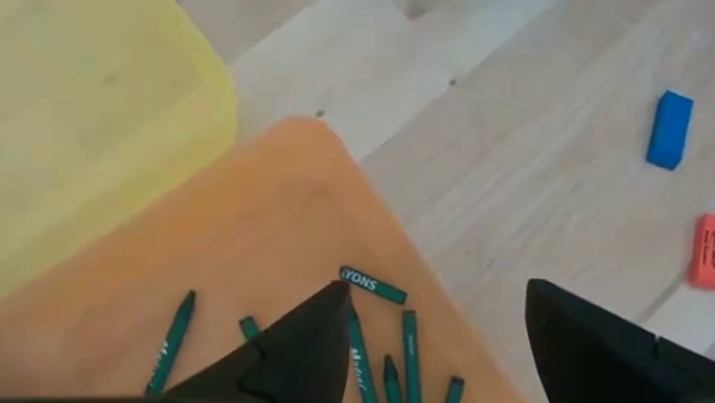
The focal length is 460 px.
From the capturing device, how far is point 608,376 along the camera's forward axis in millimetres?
68

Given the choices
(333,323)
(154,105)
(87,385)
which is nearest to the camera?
(333,323)

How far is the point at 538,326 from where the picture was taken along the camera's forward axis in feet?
0.309

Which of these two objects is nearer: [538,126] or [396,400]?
[396,400]

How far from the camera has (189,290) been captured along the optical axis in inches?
10.19

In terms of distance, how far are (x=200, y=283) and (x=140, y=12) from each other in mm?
161

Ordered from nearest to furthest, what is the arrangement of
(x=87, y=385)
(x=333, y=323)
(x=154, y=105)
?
1. (x=333, y=323)
2. (x=87, y=385)
3. (x=154, y=105)

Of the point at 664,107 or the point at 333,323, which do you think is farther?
the point at 664,107

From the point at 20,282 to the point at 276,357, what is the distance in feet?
0.815

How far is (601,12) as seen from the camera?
30.4 centimetres

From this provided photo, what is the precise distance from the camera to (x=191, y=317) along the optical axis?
0.257m

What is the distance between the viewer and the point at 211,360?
0.833 feet

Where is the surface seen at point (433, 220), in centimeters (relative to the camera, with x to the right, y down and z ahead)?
(4.6, 1.2, 27.4)

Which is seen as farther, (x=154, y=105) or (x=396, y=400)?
(x=154, y=105)

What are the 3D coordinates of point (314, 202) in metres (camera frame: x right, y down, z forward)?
(-0.024, 0.001, 0.271)

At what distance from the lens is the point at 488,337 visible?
26.4 cm

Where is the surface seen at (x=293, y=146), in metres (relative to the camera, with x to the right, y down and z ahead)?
(-0.037, -0.032, 0.276)

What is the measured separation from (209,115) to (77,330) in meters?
0.135

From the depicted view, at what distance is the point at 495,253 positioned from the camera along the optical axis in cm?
27.3

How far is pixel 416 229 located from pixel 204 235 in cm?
12.0

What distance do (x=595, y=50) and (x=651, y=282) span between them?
15.6cm

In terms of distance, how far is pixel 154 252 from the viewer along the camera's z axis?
26.1 centimetres

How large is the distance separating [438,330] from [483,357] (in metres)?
0.031
